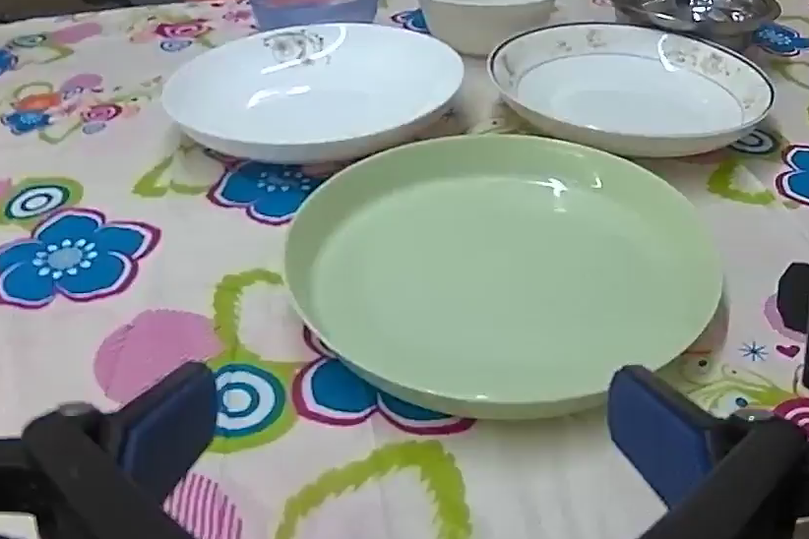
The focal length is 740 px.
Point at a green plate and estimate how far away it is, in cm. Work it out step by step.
Position in the image: (483, 277)
Edges: (286, 277), (721, 277)
Size in pixels = 721 − 286 = 435 px
Real size ≈ 17.4 cm
Distance = focal length × real size / size in pixels = 740 × 17.4 / 435 = 29.6 cm
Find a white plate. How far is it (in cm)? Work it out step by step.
Position in the image: (336, 90)
Edges: (168, 114), (462, 75)
Size in pixels = √((462 − 168)² + (114 − 75)²) = 297 px
Real size ≈ 17.1 cm
Distance = focal length × real size / size in pixels = 740 × 17.1 / 297 = 42.6 cm
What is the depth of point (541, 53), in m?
0.47
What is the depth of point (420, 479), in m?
0.22
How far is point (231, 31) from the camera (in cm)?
58.3
